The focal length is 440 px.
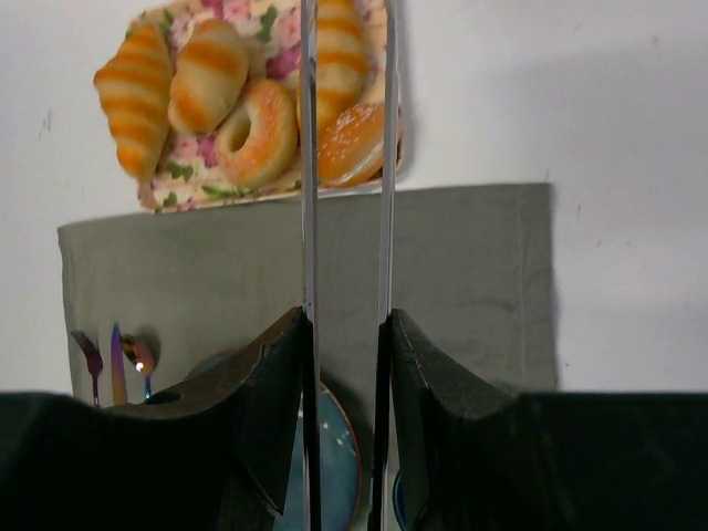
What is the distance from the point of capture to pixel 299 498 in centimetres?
40.5

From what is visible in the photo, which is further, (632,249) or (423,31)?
(423,31)

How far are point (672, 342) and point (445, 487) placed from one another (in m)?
0.340

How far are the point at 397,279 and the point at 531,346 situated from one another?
0.123 m

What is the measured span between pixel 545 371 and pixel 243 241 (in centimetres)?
30.1

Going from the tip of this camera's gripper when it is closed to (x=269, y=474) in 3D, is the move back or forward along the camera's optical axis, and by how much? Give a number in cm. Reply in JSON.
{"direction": "back", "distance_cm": 5.3}

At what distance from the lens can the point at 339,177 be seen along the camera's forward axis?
0.365m

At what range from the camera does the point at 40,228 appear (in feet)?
1.776

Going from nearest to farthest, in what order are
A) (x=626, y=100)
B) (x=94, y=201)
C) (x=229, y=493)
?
(x=229, y=493) → (x=626, y=100) → (x=94, y=201)

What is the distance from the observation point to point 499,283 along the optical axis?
0.357 meters

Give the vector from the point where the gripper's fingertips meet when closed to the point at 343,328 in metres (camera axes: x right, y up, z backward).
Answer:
(-0.013, -0.042, -0.255)

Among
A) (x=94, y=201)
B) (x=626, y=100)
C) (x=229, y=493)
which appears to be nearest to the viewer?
(x=229, y=493)

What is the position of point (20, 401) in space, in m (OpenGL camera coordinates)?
(-0.027, -0.011, -0.034)

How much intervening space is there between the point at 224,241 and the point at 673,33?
0.417 metres

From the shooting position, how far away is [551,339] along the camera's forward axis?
0.346 m

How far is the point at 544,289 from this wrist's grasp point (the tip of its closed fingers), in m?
0.248

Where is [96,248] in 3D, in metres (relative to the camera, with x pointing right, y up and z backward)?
(-0.312, 0.017, -0.505)

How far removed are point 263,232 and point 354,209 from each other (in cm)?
9.7

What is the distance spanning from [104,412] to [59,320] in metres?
0.606

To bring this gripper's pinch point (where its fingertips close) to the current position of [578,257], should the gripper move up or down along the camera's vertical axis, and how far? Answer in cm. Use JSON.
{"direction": "up", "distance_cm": 2.3}

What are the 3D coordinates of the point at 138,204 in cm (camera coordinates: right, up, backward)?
(-25.2, 6.7, -48.6)

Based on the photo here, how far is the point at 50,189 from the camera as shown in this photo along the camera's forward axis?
533 millimetres

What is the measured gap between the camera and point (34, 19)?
531 mm

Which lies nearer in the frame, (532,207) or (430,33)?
(532,207)

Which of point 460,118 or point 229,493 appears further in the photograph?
point 460,118

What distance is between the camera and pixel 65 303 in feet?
1.720

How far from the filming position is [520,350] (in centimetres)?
35.2
